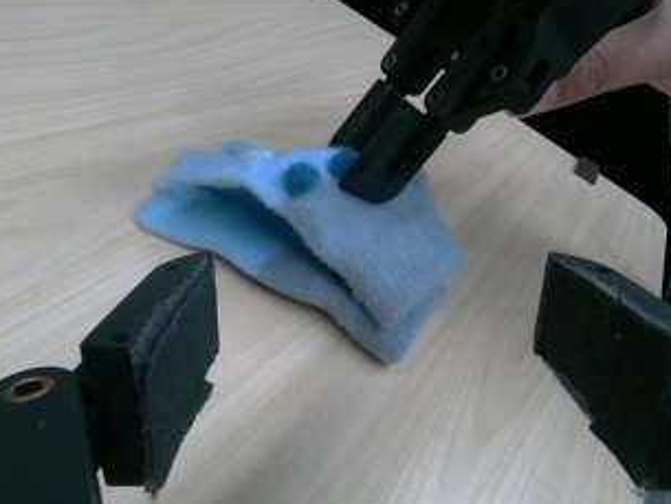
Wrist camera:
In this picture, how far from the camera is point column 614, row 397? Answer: 7.8cm
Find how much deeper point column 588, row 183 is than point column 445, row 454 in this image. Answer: 24.1cm
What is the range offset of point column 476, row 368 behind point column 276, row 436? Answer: 5.4cm
